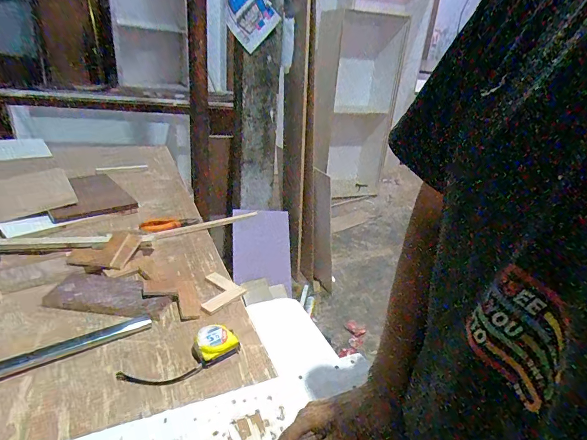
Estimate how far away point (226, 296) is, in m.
0.766
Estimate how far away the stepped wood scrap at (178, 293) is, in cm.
72.4
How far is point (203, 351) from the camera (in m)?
0.575
